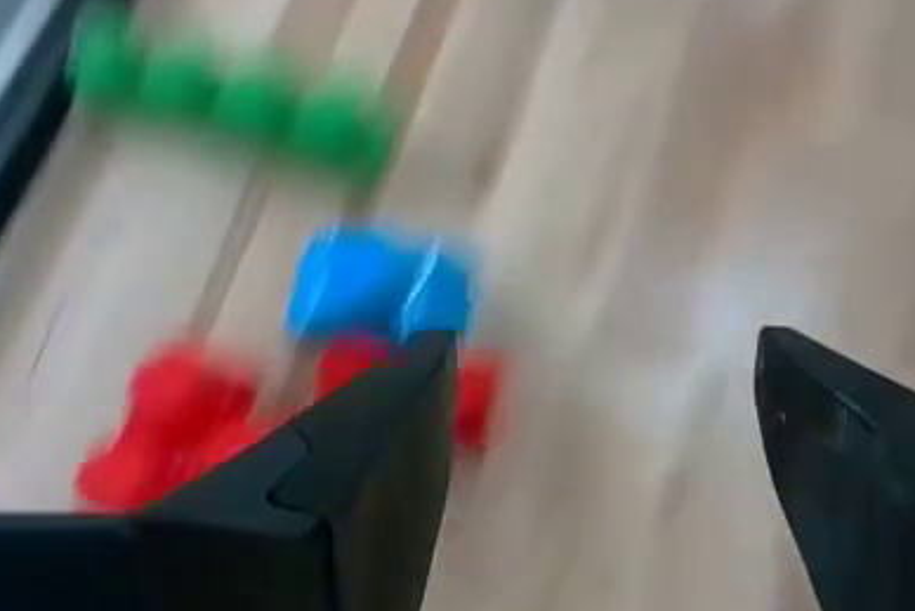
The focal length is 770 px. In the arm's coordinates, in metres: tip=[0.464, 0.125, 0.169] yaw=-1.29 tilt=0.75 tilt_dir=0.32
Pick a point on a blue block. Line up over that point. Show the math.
Blue block: at (373, 284)
Spot straight below the gripper: (593, 477)
Error right in the picture ~ -0.070 m
Error up in the picture ~ 0.053 m
Picture right, in the arm's axes = (cos(yaw), sin(yaw)) = (cos(-1.29), sin(-1.29)) = (0.277, -0.961)
Picture up, in the arm's axes = (-sin(yaw), cos(yaw)) = (0.961, 0.277)
Move = error right * picture right + error up * picture up = -0.070 * (0.277, -0.961) + 0.053 * (0.961, 0.277) = (0.032, 0.082) m
New position = tip + move = (0.464, 0.125) + (0.032, 0.082) = (0.496, 0.207) m
Length of the move = sqrt(0.032**2 + 0.082**2) = 0.088 m
Lined up already (within 0.02 m)? 0.088 >= 0.02, so no
